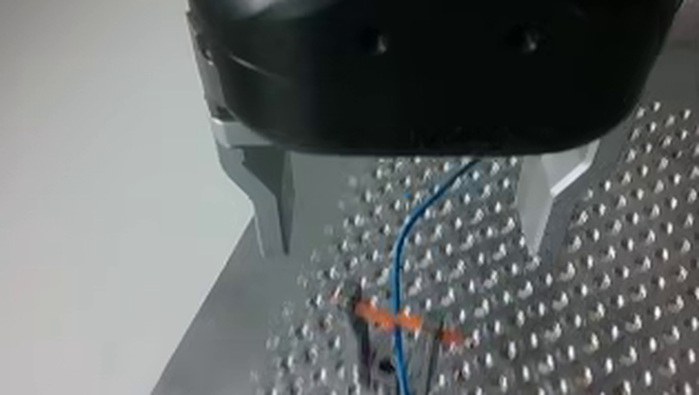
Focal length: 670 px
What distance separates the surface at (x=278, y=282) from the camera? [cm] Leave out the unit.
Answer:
39.8
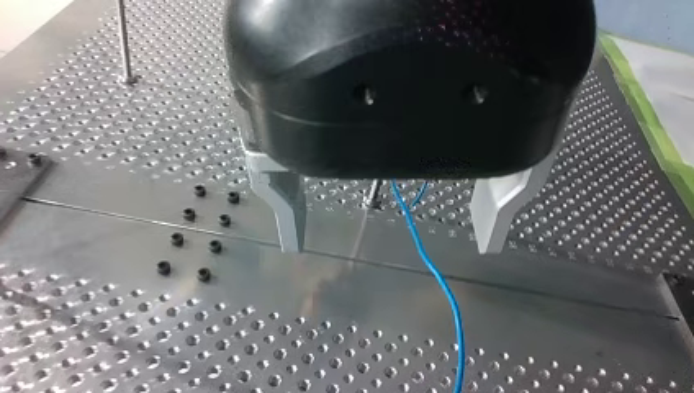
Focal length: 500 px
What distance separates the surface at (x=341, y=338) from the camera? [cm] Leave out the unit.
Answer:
37.0
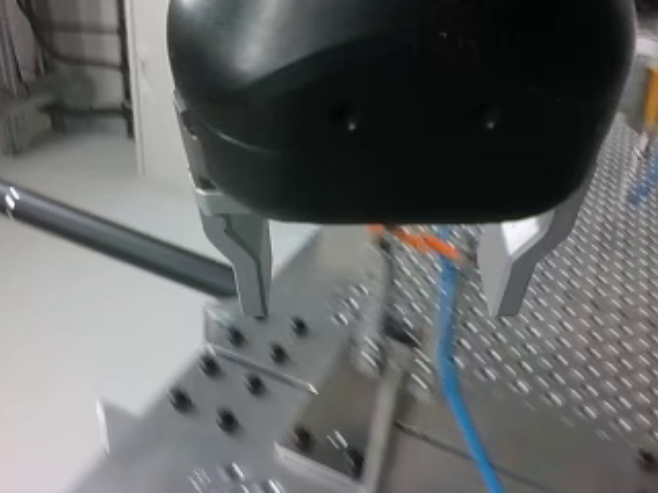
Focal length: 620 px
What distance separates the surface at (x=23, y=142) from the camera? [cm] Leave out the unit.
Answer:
208.3
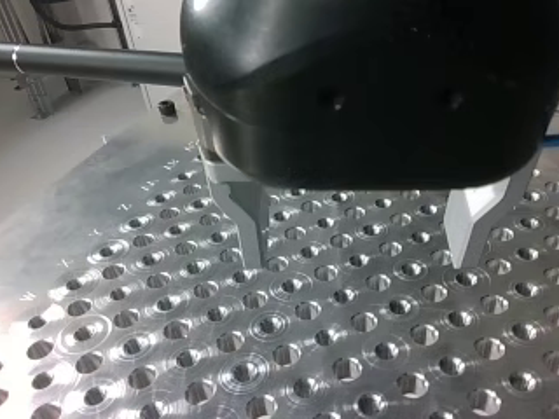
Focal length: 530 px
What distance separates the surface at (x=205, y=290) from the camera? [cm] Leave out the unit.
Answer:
19.6
